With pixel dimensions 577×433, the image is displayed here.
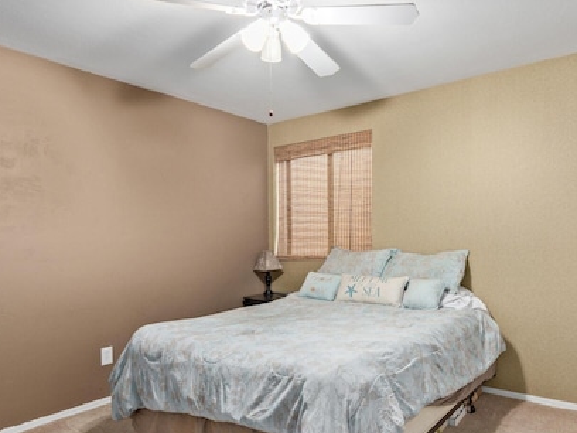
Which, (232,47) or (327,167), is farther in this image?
(327,167)

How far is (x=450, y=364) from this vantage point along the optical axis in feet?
7.59

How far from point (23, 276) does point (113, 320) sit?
727 millimetres

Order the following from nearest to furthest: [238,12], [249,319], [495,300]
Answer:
[238,12] < [249,319] < [495,300]

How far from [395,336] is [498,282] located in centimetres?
146

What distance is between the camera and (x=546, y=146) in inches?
119

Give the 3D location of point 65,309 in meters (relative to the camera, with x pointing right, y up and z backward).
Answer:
(-1.57, -0.66, -3.07)

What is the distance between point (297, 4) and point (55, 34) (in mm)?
1572

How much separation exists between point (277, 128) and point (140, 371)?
10.0ft

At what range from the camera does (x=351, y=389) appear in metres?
1.63

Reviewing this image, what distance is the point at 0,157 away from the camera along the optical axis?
2839 millimetres

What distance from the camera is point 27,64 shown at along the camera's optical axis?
9.75 ft

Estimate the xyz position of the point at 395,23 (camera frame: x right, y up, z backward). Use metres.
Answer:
(0.51, 0.91, -2.04)

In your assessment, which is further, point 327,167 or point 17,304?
point 327,167

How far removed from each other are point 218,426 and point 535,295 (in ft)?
7.93

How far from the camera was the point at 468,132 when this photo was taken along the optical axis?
3395 mm

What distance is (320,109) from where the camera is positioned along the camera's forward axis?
4249 mm

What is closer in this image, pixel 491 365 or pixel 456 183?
pixel 491 365

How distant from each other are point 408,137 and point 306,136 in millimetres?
1135

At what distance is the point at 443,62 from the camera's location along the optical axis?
309cm

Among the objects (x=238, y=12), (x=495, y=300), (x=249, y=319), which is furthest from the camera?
(x=495, y=300)

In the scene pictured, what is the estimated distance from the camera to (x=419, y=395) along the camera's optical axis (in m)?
1.98

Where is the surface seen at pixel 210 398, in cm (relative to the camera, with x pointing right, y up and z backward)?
(-36, -84, -195)
